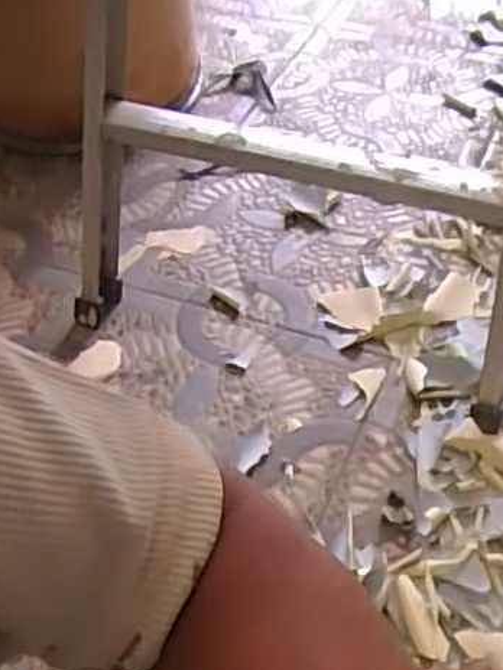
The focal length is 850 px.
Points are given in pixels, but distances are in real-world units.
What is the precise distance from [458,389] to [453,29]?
0.900 meters

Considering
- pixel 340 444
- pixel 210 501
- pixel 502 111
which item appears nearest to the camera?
pixel 210 501

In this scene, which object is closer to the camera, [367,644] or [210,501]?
[367,644]

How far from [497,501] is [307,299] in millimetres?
377

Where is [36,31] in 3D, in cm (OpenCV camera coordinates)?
(-30.4, -43.3, 126.1)

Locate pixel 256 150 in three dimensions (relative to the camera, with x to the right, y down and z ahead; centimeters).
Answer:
(0.7, -19.7, 92.8)

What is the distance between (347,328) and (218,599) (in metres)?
0.782

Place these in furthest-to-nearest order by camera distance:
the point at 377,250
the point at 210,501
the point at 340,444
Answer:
the point at 377,250 → the point at 340,444 → the point at 210,501

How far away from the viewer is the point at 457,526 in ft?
2.804

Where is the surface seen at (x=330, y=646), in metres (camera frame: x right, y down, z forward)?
(0.028, 0.109, 0.290)

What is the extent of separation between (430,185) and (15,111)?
803 millimetres

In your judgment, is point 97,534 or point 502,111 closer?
point 97,534

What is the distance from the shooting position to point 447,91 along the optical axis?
4.833 feet

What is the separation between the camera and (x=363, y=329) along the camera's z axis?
106.6cm

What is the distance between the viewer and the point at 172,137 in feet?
3.131

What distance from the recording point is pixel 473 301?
1082 mm

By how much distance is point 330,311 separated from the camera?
3.585 ft

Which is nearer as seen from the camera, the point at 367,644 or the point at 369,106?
the point at 367,644

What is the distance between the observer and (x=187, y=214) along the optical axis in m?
1.271

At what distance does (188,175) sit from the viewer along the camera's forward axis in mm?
1323

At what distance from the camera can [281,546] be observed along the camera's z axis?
1.080 ft

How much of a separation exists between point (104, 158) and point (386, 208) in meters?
0.418

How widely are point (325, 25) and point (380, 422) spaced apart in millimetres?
957
